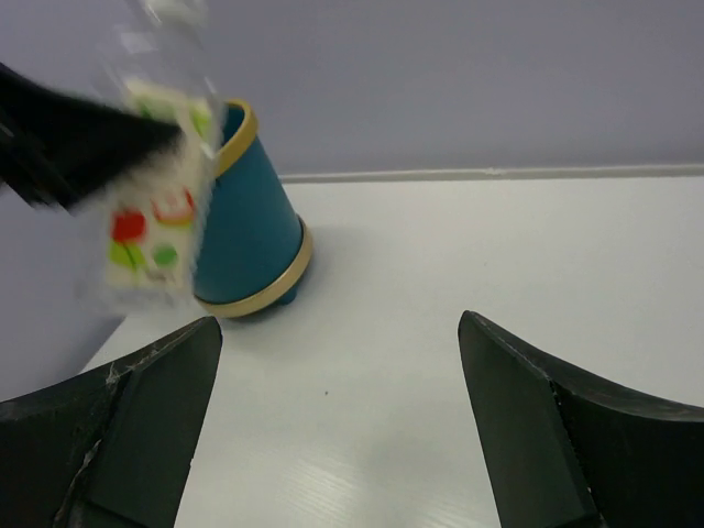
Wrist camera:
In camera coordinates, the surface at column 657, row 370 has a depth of 0.441 metres.
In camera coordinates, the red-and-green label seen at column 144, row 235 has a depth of 0.295 metres.
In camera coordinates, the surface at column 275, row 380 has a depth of 0.601 metres.
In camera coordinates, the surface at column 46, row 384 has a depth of 0.769 metres.
